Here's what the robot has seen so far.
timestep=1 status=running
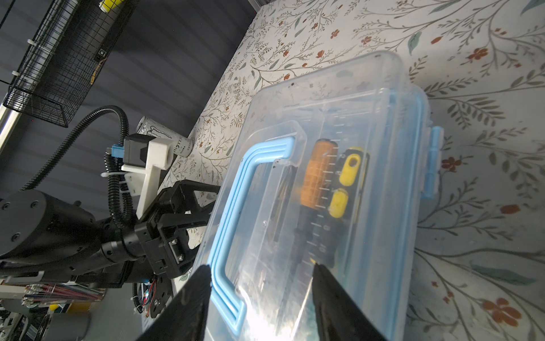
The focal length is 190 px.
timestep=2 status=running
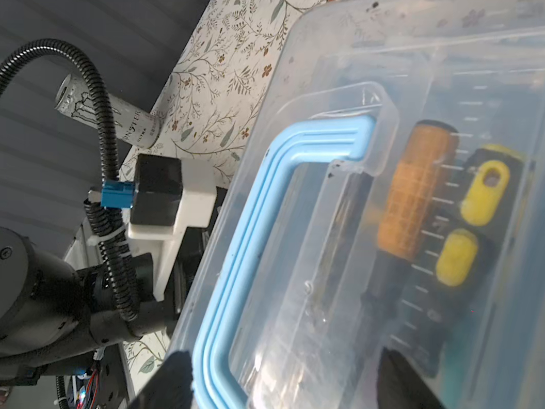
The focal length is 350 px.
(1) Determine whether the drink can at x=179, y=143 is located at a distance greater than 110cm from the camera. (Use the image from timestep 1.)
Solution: no
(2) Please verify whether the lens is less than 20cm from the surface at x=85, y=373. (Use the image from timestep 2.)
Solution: no
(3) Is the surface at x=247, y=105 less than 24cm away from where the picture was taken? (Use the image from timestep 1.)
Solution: no
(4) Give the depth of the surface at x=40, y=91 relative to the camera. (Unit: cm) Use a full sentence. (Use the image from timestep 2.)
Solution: The camera sees the surface at x=40, y=91 at a depth of 59.4cm.
